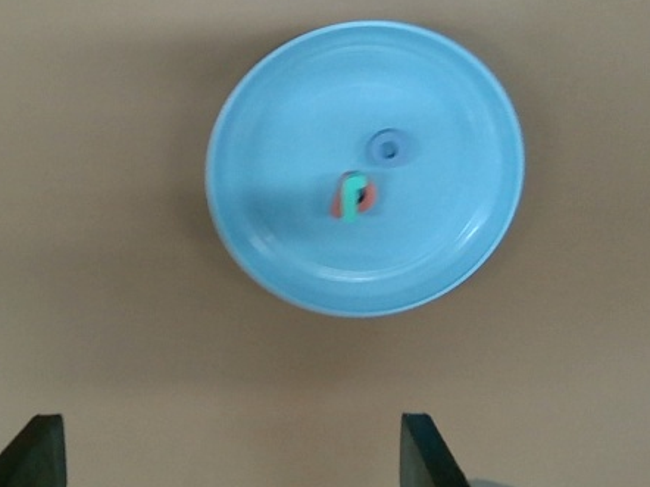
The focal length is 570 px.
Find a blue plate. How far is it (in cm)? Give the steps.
Position in the image: (365, 152)
Opposite edges: (206, 168), (522, 168)
Apparent size = 522 - 206 = 316 px
Actual size ≈ 19.5 cm
Depth = focal length · actual size / apparent size = 570 · 19.5 / 316 = 35.2 cm
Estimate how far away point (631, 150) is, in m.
0.364
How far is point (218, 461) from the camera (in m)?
0.479
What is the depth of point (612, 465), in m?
0.463
